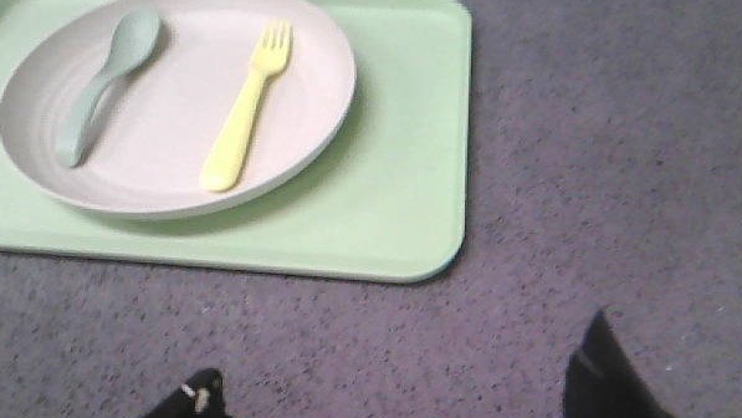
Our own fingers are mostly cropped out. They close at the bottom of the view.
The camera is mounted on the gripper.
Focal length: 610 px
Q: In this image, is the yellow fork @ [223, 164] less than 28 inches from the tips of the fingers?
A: yep
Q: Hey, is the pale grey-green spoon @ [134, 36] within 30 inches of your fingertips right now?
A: yep
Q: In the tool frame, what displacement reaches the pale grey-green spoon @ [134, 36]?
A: left 7.3 inches, up 2.1 inches and forward 14.5 inches
